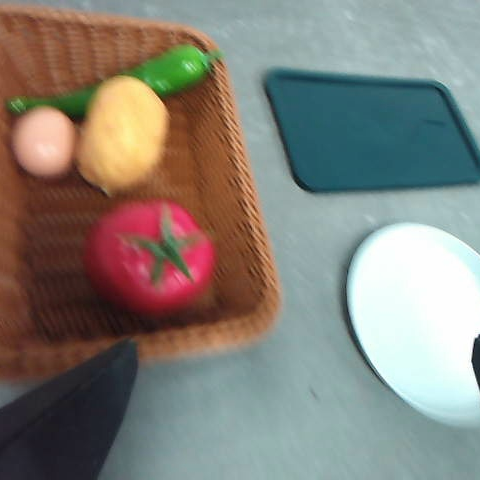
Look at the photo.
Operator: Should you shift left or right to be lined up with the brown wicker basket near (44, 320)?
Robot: Left
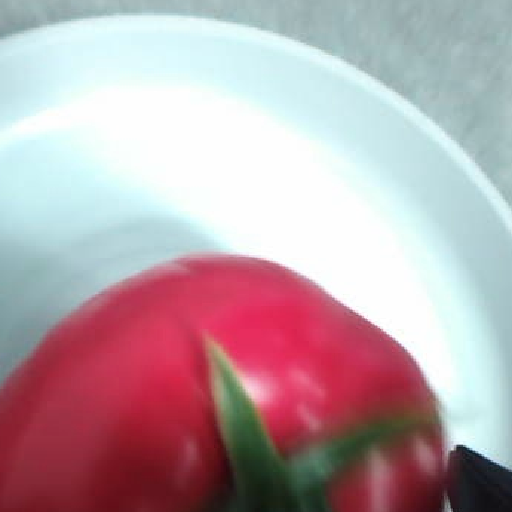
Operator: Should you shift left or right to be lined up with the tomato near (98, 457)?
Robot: Left
